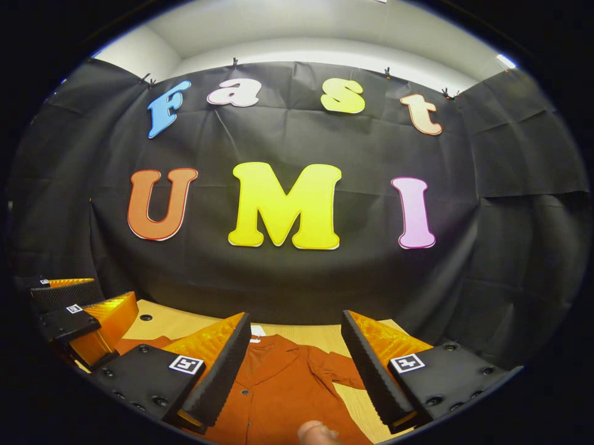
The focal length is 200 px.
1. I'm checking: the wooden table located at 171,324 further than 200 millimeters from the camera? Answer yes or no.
yes
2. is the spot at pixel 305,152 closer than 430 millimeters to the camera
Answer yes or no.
no
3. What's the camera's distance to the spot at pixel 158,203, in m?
0.636 meters
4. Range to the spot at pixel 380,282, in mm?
676 millimeters
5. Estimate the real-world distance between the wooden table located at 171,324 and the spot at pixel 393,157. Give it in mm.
1132 millimeters
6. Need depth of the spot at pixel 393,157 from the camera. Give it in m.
0.690 meters
